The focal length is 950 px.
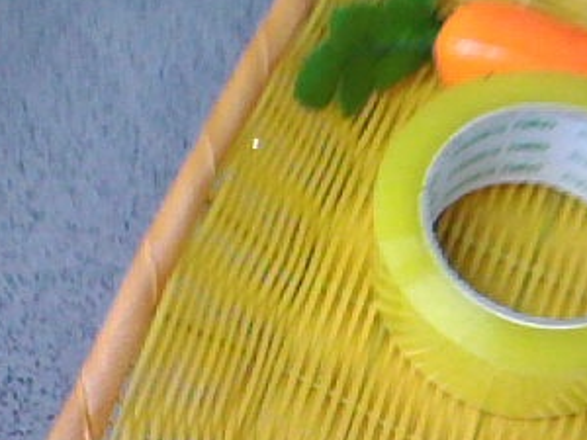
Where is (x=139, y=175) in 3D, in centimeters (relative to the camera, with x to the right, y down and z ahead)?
(-6.2, -1.8, 38.6)

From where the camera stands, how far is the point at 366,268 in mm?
357

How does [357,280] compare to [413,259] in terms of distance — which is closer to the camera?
[413,259]

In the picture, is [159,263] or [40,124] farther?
[40,124]

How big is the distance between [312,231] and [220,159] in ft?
0.18

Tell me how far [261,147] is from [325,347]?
7.4 centimetres

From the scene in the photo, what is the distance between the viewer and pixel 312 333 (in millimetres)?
341

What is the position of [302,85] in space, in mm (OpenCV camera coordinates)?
(3, -48, 344)

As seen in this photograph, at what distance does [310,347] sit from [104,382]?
3.33 inches

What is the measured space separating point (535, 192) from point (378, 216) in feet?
0.29

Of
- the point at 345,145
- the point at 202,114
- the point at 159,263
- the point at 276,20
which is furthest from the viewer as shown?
the point at 202,114

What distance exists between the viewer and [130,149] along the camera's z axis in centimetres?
39.2

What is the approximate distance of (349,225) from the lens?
36.2 cm

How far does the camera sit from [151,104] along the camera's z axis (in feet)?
1.32

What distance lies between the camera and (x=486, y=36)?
1.161 feet

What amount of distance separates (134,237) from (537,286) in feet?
0.51

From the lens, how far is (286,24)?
0.34 metres

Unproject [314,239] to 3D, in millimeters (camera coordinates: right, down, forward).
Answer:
(8, 7, 355)

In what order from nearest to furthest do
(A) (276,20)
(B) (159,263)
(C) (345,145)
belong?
(B) (159,263) < (A) (276,20) < (C) (345,145)

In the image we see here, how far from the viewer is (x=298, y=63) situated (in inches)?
13.54

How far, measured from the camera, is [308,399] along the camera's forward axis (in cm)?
33.1

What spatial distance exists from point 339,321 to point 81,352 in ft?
0.32
